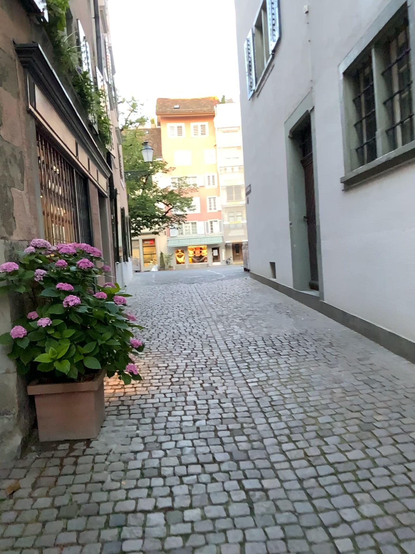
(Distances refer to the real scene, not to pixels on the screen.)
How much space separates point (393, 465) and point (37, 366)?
2223 millimetres

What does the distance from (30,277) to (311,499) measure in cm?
197

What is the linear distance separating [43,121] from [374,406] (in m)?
3.39

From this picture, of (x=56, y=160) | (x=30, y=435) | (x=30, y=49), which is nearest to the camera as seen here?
(x=30, y=435)

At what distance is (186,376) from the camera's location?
14.0ft

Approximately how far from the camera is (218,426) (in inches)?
124

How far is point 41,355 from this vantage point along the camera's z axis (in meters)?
2.69

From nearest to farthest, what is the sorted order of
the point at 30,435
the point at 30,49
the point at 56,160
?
the point at 30,435 → the point at 30,49 → the point at 56,160

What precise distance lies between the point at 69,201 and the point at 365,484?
12.0 ft

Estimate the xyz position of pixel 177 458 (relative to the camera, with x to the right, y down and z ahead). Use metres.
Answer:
(-0.17, 1.11, 2.72)

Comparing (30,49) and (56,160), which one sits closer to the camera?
(30,49)

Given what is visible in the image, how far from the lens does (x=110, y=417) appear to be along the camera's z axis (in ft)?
11.0

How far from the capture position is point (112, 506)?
2.28m

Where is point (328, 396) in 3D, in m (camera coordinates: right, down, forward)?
(0.94, 0.96, 3.54)

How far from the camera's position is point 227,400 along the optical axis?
362cm

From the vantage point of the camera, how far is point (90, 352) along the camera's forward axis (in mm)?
2906

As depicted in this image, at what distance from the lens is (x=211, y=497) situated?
7.62ft

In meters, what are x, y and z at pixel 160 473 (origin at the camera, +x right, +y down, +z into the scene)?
(-0.26, 1.13, 2.56)

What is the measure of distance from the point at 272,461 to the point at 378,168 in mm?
3137

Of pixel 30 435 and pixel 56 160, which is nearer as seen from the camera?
pixel 30 435

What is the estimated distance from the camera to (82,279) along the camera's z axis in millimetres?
3135

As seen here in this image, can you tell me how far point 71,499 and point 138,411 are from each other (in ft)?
3.75

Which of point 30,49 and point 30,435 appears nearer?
point 30,435
